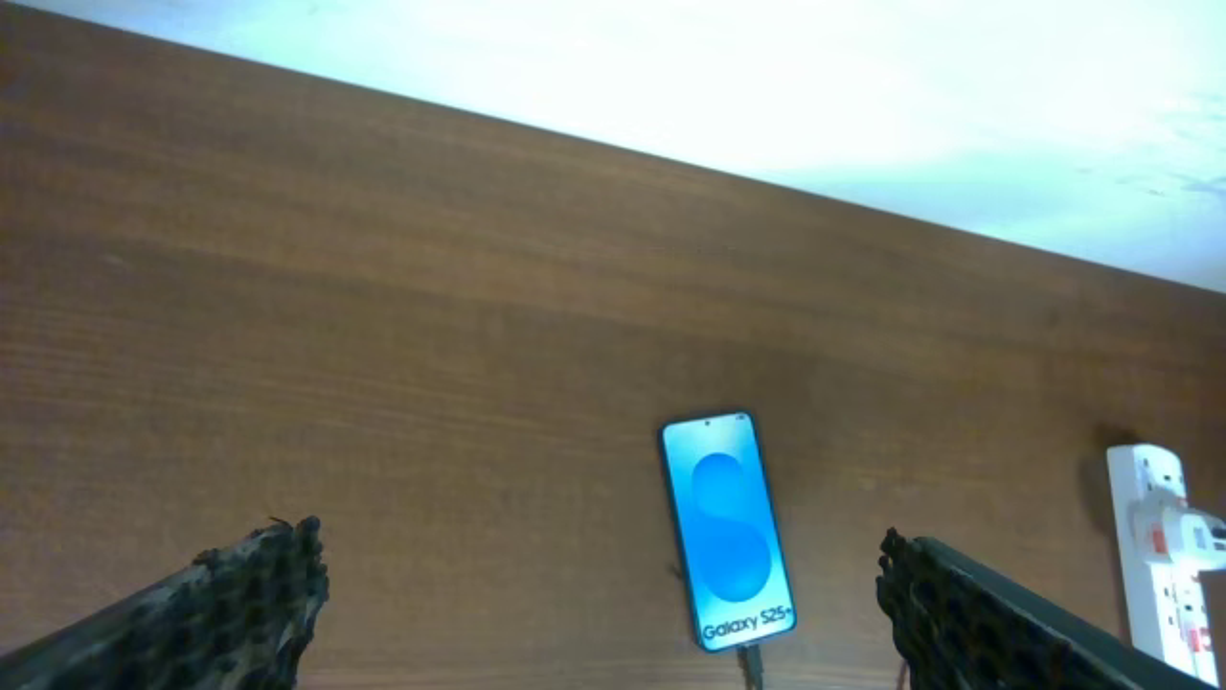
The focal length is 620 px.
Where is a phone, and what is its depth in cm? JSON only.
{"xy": [742, 606], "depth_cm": 43.3}
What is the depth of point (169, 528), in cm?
35.8
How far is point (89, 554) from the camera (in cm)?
34.4
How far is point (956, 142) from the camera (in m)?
0.473
